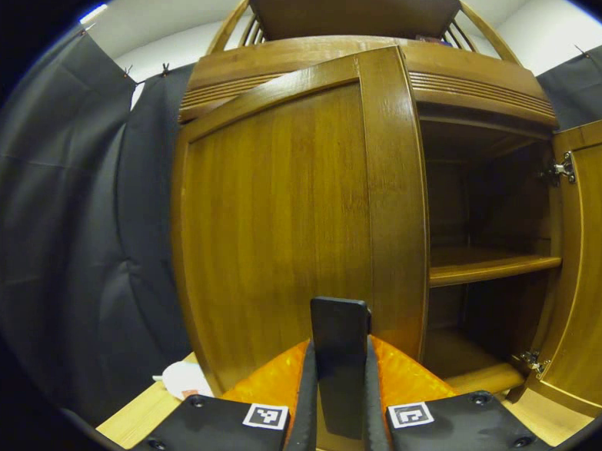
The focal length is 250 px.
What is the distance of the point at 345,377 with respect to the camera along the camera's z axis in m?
0.11

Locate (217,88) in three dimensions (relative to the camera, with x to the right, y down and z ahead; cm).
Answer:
(-11.9, -20.6, 26.9)

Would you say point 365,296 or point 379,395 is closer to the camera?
point 379,395

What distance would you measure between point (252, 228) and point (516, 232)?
451 mm

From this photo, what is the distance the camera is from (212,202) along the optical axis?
0.23 metres

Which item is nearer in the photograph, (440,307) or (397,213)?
(397,213)

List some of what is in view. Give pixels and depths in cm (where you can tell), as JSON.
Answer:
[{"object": "shelf", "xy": [487, 266], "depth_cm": 25.8}, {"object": "shoe cabinet", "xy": [379, 49]}]

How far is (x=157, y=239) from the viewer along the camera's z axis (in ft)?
2.97

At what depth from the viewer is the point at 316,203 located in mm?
175

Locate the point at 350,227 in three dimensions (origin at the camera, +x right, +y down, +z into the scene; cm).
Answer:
(3.3, 0.1, 16.0)

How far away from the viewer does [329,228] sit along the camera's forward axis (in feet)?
0.56

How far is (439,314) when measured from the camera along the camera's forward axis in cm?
57.0

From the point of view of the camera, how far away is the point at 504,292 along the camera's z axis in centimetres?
36.2

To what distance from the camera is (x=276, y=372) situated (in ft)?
0.32

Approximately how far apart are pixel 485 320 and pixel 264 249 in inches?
22.23

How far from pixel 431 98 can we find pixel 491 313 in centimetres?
51.9

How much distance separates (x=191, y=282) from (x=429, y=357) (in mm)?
533
